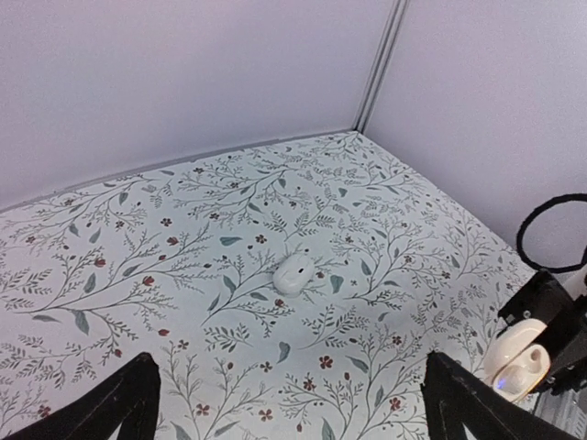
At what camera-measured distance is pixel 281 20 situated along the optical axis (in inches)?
20.67

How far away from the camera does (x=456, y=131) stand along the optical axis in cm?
69.1

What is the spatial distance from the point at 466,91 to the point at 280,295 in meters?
0.646

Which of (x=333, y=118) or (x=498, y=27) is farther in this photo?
(x=333, y=118)

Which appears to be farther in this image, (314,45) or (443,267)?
(314,45)

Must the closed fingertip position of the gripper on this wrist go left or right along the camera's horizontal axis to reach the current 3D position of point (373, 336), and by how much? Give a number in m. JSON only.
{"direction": "right", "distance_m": 0.104}

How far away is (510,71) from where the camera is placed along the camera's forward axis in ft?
1.759

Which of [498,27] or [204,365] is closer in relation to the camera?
[204,365]

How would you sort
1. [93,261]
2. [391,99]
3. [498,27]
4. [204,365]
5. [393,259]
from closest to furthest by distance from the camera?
[204,365]
[93,261]
[393,259]
[498,27]
[391,99]

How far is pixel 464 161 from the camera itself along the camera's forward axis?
2.278 feet

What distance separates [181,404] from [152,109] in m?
0.451

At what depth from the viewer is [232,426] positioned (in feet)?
0.823

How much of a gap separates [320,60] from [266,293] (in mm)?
538

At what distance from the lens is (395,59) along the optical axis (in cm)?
75.3

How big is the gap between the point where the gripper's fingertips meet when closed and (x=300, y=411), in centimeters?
23.6

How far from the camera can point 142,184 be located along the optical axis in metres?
0.485

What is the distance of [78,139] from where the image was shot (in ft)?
1.380

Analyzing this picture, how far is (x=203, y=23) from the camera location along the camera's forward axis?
44.0 cm

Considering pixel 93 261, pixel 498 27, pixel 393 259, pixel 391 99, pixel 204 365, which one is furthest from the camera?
pixel 391 99

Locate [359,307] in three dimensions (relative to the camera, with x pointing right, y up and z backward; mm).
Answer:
(91, -121, -396)

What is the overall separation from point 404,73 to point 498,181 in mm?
372

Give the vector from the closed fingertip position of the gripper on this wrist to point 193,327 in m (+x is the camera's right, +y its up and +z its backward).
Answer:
(-0.110, -0.073, -0.230)

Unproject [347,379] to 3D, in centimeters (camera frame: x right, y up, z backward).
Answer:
(6.3, -18.3, -31.5)

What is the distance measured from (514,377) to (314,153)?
613 mm

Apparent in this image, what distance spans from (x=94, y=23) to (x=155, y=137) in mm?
236

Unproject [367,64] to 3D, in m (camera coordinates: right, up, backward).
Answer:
(0.207, 0.409, -0.763)

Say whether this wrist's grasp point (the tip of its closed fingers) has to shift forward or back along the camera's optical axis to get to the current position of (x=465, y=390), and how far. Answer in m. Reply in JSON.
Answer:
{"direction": "back", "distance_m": 0.027}
